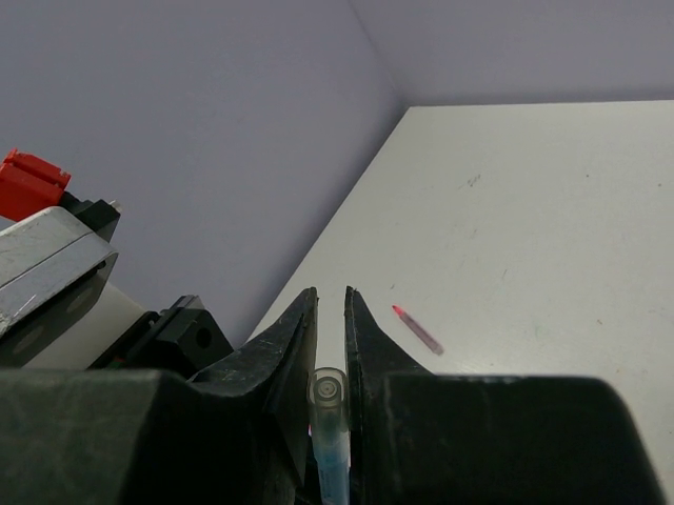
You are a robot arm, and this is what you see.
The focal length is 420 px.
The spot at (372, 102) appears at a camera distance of 85.4 centimeters.
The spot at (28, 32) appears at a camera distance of 47.5 centimeters.
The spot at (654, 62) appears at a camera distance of 53.8 centimeters.
